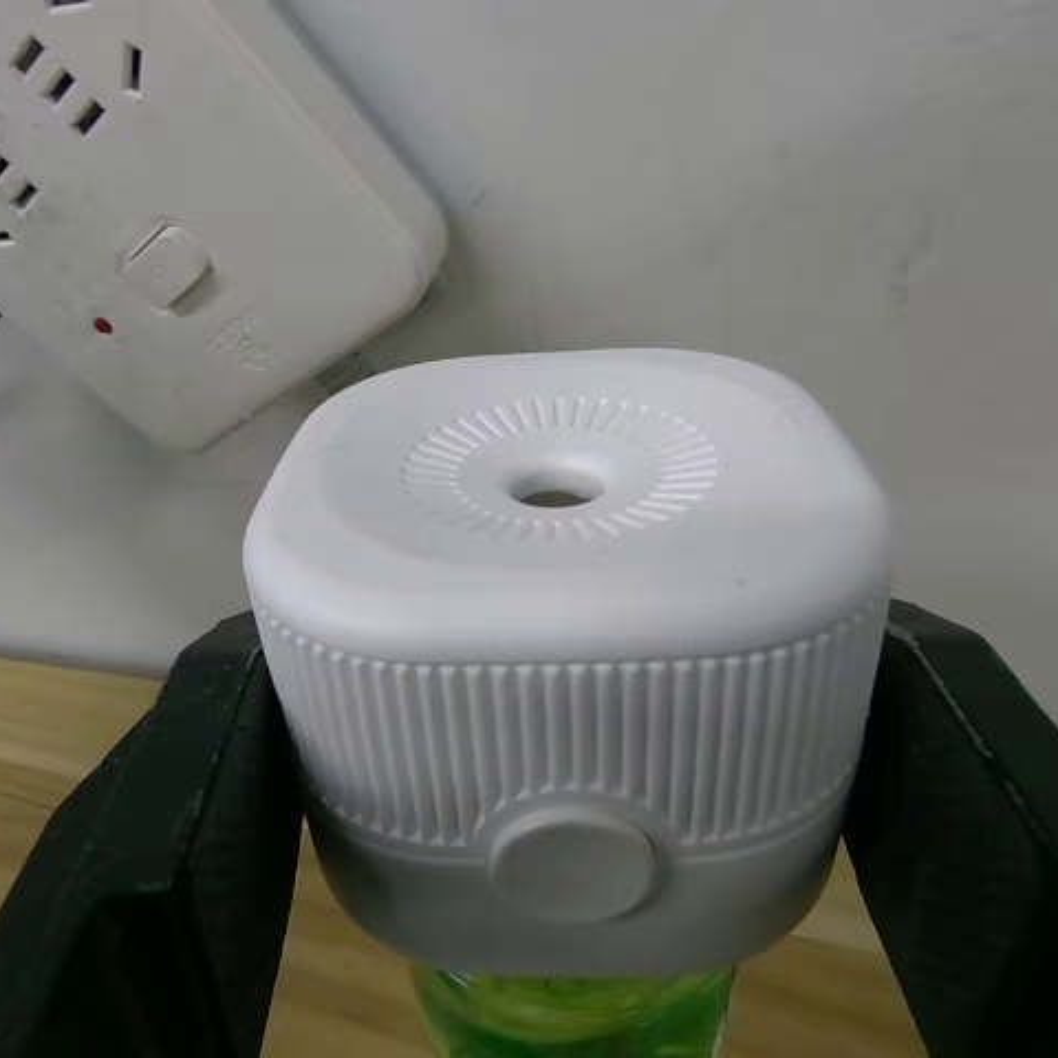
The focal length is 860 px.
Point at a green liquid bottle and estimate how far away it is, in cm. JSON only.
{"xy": [574, 1010], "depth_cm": 8.2}
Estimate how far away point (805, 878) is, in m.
0.074
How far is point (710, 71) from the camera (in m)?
0.150
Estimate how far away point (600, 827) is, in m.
0.064
